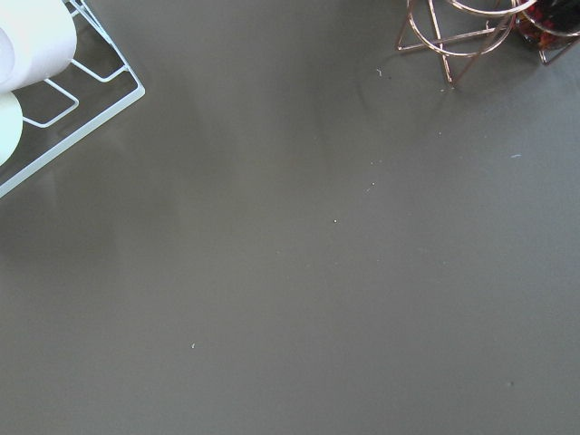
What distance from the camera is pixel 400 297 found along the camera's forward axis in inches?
15.03

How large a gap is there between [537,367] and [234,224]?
0.299m

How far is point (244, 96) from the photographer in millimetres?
417

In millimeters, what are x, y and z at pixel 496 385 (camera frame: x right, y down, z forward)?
(180, 145, 367)

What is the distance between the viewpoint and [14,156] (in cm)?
43.1

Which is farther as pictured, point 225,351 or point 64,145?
point 64,145

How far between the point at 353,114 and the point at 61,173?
29.7 centimetres

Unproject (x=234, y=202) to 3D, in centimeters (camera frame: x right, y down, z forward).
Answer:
(-5.4, -1.7, 40.5)

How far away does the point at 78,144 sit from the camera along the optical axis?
1.397ft

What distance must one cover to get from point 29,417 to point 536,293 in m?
0.483

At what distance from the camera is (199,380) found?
38.9 cm

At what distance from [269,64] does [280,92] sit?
0.031 m

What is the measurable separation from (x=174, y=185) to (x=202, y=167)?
0.033 metres

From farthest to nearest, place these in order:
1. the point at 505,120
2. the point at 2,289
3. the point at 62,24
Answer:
the point at 2,289, the point at 505,120, the point at 62,24

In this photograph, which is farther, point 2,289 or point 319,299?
point 2,289

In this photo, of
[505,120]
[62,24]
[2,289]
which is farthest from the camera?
[2,289]

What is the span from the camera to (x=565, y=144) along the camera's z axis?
38.3 cm

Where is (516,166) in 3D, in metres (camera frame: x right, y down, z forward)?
(0.206, -0.049, 0.384)

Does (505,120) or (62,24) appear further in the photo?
(505,120)

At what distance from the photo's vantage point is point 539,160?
15.08 inches

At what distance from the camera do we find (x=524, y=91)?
0.390m

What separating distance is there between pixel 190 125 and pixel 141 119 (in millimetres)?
51

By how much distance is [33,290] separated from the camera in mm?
412
